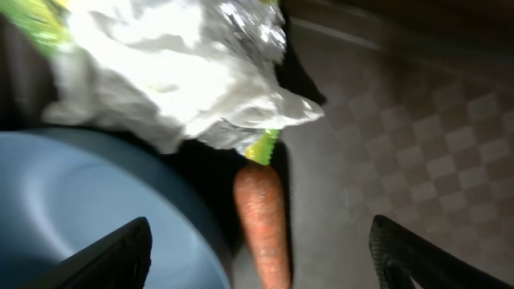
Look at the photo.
Query: If the gripper's fingertips are the origin and the axes are the camera's (x right, y down, z forward), what are the carrot's coordinates in cm?
Result: 0.2, -1.2, 4.4
